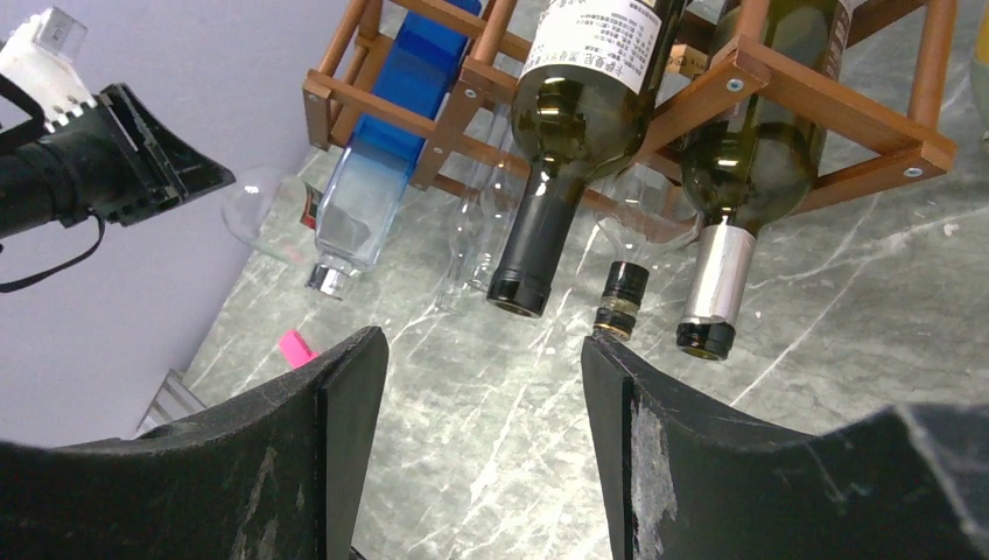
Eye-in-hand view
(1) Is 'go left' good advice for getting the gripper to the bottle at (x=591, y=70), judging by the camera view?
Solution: no
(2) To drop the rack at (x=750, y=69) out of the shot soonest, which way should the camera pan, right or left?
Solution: left
